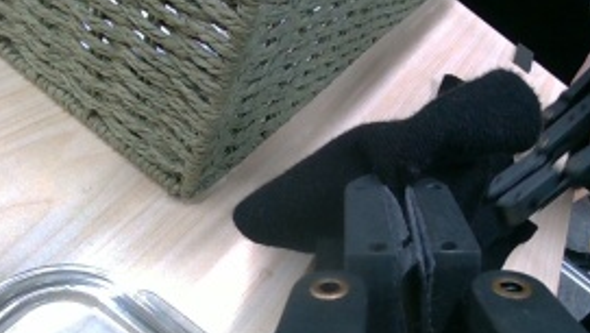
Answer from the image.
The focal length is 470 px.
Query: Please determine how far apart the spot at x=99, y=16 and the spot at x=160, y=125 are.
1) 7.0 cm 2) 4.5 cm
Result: 2) 4.5 cm
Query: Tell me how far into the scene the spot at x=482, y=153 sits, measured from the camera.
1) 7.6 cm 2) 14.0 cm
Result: 2) 14.0 cm
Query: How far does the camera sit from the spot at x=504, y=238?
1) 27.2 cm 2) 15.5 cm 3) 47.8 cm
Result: 1) 27.2 cm
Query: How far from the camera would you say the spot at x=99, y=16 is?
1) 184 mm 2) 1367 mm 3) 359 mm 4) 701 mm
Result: 1) 184 mm
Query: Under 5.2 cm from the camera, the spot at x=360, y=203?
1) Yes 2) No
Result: 2) No
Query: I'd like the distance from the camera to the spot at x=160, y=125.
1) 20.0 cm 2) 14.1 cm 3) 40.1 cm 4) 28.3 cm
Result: 1) 20.0 cm
